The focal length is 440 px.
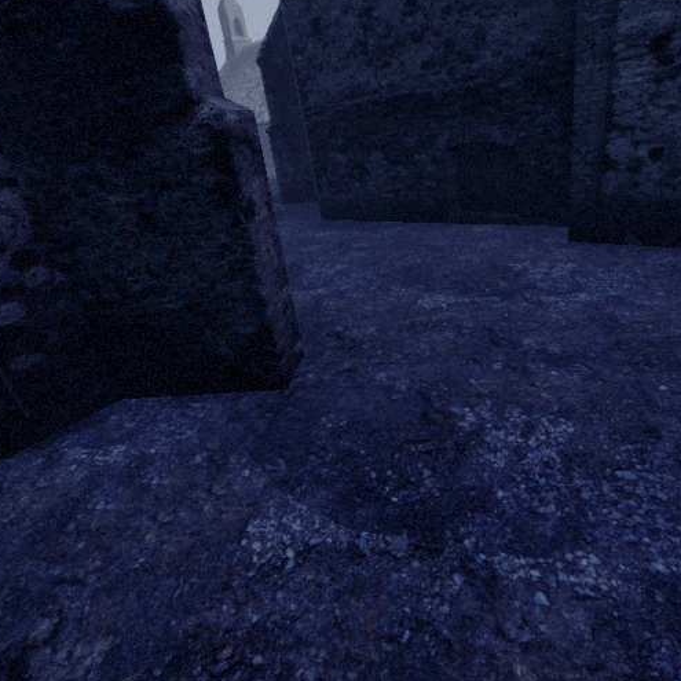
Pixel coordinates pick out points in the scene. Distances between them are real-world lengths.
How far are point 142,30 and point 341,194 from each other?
289 inches

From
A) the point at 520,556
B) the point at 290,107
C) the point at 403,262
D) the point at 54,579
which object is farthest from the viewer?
the point at 290,107

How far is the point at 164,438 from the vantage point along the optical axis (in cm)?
372

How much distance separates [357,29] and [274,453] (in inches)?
318

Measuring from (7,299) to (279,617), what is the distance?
3141 mm

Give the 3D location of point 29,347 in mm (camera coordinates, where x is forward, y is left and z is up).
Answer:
(3800, 2495, -34)

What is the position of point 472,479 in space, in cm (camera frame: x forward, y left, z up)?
(271, -82, -84)

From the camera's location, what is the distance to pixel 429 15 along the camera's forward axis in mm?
6843

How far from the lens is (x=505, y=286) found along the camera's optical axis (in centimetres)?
522

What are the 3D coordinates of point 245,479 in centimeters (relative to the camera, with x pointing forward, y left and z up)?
(311, 62, -92)

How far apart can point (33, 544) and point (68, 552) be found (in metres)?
0.29

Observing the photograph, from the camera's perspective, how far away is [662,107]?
4843 mm

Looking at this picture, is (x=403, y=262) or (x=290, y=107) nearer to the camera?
(x=403, y=262)

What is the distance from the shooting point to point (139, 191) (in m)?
3.39

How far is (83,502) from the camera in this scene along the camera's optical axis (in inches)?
127

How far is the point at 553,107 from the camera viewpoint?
20.6ft

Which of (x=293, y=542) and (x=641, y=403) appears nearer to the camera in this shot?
(x=293, y=542)

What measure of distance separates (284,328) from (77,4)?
8.67 ft

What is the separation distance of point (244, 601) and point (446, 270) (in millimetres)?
4828

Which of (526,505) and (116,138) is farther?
(116,138)

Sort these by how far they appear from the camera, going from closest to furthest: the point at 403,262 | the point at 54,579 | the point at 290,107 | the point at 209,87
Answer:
the point at 54,579, the point at 209,87, the point at 403,262, the point at 290,107

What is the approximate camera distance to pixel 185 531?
2.81 metres

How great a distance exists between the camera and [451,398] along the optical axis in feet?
11.4
